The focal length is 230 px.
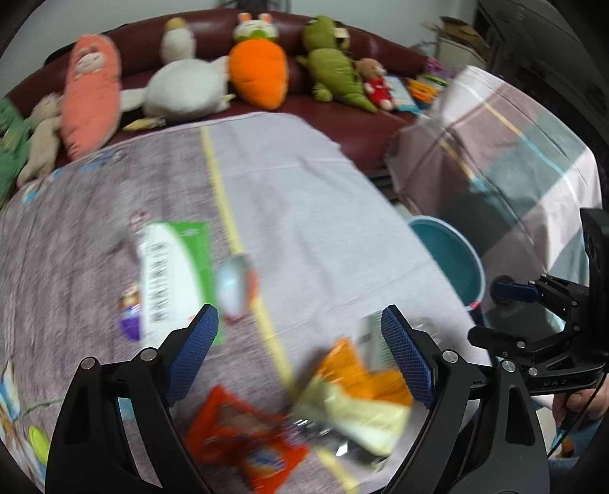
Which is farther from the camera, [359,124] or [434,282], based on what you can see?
[359,124]

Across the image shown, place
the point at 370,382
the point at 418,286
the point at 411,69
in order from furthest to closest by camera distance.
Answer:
the point at 411,69 → the point at 418,286 → the point at 370,382

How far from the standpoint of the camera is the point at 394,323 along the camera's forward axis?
96 mm

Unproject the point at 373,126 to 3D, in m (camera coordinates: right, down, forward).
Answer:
(0.277, -0.445, 0.747)

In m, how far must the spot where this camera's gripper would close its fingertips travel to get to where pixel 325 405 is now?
0.084

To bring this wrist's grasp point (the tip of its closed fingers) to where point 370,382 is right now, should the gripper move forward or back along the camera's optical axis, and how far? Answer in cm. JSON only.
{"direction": "forward", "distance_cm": 3.7}

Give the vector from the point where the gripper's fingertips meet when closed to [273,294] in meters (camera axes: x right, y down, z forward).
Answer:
(-0.026, 0.016, 0.111)

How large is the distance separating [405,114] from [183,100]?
1.131 metres

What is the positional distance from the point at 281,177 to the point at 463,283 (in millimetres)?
463

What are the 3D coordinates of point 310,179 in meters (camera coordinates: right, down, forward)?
(0.019, -0.110, 0.373)

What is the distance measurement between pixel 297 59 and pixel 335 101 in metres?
0.294

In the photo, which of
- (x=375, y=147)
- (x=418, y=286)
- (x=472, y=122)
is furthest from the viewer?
(x=375, y=147)

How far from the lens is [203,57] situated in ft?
2.163

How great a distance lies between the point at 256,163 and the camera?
38.3 cm

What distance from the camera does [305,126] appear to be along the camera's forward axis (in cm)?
50.8

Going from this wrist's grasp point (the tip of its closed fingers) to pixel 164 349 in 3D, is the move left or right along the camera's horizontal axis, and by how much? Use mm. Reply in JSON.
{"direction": "left", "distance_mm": 51}

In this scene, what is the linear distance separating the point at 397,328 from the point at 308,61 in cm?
108.7

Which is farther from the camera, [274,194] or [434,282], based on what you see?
[274,194]

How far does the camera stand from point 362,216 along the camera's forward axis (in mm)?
338

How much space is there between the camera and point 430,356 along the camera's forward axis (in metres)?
0.069

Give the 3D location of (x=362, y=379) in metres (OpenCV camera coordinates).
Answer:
(0.052, 0.109, 0.165)

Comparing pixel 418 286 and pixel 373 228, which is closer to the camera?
pixel 418 286

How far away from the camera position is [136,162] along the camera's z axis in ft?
1.165

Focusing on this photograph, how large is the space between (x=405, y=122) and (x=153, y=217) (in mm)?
1019

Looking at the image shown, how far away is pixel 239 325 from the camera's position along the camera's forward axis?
0.215m

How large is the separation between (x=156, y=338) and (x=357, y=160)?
2.293 ft

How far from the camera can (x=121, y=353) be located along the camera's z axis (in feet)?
0.546
